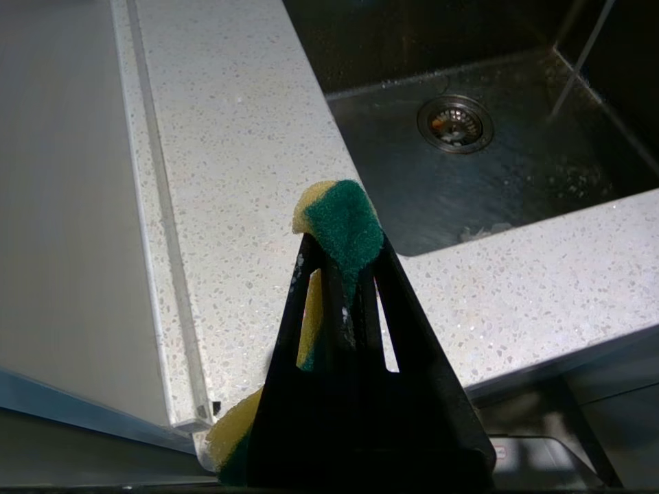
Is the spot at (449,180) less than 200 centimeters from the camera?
Yes
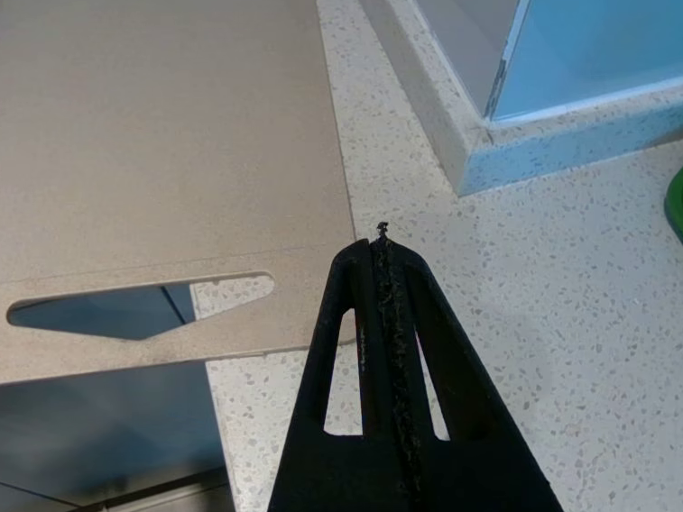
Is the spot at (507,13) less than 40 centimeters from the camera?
Yes
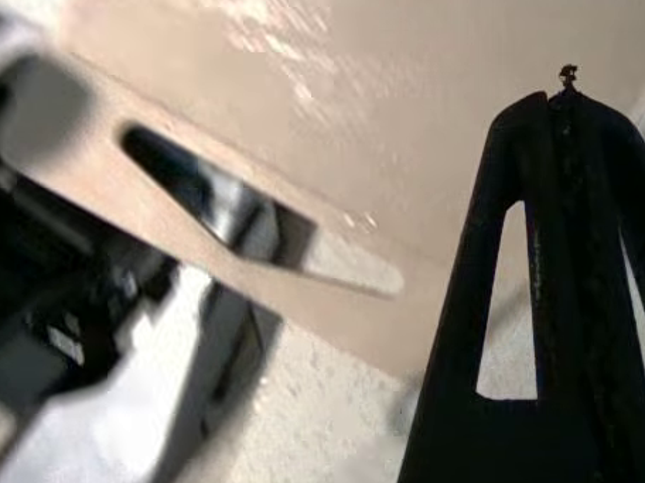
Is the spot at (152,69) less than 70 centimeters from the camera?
Yes
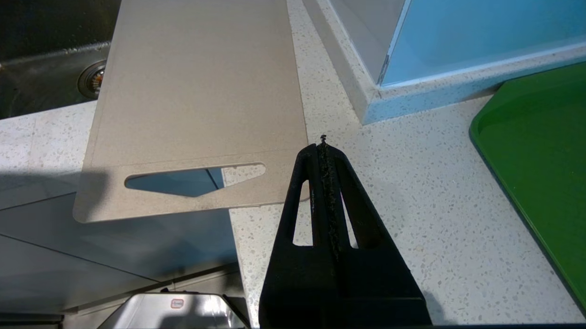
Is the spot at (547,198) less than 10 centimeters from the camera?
No
